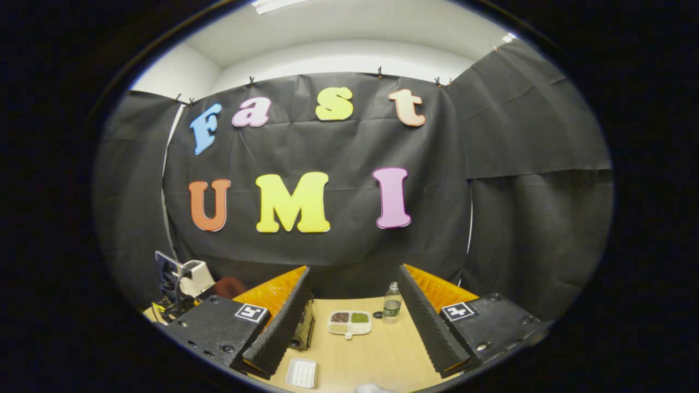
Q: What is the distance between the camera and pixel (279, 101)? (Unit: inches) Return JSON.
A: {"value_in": 27.3}
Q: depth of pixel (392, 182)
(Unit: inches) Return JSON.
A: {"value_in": 28.0}
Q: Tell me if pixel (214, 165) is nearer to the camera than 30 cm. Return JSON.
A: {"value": false}
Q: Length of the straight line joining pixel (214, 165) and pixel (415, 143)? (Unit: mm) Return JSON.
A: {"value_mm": 973}
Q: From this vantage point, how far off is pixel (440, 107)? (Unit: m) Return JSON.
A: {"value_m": 0.724}
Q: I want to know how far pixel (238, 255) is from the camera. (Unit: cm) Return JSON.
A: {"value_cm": 65.3}
